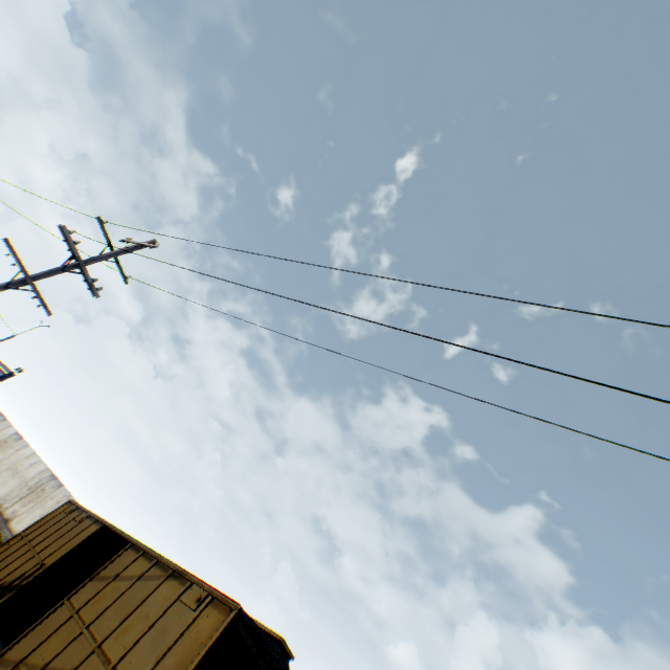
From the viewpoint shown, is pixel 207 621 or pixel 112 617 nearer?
pixel 207 621

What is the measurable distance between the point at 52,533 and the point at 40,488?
519 inches

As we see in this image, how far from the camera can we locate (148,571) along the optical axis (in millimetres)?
7742

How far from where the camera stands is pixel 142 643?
593 cm

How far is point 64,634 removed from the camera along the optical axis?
6.89 meters

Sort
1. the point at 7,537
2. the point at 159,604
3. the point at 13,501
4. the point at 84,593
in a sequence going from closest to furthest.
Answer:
the point at 159,604 → the point at 84,593 → the point at 7,537 → the point at 13,501

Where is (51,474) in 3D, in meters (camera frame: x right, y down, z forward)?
(-18.54, 9.15, 21.94)

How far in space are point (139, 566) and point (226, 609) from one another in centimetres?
357

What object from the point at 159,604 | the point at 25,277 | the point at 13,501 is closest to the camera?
the point at 159,604

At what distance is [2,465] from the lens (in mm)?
22906

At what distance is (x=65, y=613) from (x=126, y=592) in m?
1.55

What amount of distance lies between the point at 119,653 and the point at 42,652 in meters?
2.27

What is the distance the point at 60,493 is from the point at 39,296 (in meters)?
17.5

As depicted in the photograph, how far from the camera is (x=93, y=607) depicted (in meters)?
7.31

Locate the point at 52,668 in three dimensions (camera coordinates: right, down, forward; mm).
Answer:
(-5218, 6166, 6195)

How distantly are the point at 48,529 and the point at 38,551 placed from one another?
1518 mm

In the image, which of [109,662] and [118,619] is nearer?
[109,662]

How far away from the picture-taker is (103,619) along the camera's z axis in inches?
270

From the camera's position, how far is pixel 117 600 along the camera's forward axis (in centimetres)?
722

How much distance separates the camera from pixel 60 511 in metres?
13.4

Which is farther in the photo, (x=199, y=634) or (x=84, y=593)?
(x=84, y=593)

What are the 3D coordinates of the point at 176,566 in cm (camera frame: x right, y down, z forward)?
(-349, 510, 737)

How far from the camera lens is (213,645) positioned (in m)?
5.35
